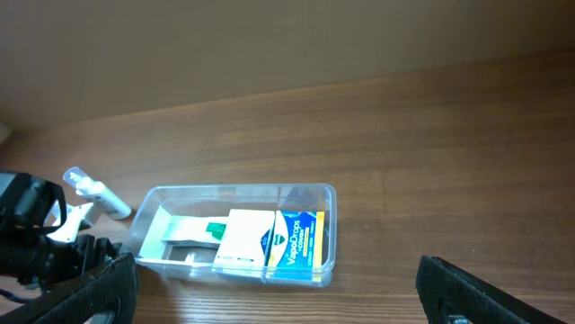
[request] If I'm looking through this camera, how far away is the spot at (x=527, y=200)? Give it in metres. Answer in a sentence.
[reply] The depth of the spot at (x=527, y=200) is 0.448 m.
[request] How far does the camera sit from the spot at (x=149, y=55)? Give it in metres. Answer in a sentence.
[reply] Along the camera's viewing axis, the spot at (x=149, y=55) is 0.697 m out.
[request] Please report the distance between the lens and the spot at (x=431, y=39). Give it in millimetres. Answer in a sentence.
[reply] In this image, the depth of the spot at (x=431, y=39) is roughly 636 mm.
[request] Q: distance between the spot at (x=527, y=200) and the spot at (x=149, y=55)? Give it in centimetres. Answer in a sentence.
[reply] In the real scene, the spot at (x=527, y=200) and the spot at (x=149, y=55) are separated by 80.9 cm, point to point.
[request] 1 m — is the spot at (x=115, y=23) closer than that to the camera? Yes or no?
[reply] Yes
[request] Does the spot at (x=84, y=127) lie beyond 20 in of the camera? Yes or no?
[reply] Yes
